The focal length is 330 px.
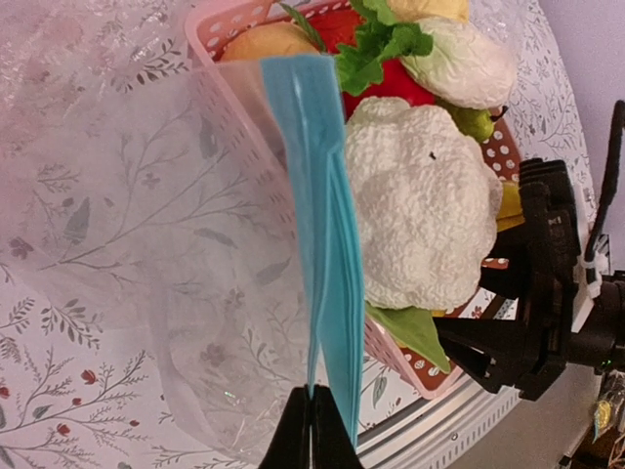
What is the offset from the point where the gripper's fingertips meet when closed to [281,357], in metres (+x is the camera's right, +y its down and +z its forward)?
(-0.022, 0.048, 0.156)

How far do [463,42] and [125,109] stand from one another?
0.736ft

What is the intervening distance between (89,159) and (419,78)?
0.222 meters

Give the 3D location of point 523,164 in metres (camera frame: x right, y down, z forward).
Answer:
(0.103, -0.031, 0.136)

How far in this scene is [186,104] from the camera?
0.731ft

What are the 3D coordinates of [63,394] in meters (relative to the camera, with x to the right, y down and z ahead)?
(-0.182, 0.121, 0.180)

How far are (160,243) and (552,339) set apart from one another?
25.1 cm

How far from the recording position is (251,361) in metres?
0.239

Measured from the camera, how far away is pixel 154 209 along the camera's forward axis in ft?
0.704

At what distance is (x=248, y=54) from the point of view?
0.169 meters

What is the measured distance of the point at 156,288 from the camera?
214 millimetres

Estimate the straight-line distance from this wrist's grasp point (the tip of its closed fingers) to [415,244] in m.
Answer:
0.076

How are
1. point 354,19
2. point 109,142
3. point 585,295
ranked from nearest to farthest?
1. point 585,295
2. point 109,142
3. point 354,19

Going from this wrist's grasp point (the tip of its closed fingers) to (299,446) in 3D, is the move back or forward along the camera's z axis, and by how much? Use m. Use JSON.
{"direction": "back", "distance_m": 0.031}

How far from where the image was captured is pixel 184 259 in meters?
0.222

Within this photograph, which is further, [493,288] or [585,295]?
[493,288]

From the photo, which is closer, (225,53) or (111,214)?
(225,53)

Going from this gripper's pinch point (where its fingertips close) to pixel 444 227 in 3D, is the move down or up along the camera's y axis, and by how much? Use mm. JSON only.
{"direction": "up", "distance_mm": 53}

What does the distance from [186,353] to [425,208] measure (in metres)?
0.191

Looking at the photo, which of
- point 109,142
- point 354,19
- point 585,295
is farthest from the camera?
point 354,19

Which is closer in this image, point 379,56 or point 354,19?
point 379,56

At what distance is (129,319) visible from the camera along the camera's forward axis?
0.205 m

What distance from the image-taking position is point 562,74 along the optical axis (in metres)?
0.487

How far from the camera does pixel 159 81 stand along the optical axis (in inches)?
8.43

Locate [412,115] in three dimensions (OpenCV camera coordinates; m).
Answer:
(0.049, -0.055, 0.148)

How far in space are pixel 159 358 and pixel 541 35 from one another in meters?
0.774

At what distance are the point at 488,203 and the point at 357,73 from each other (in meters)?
0.088
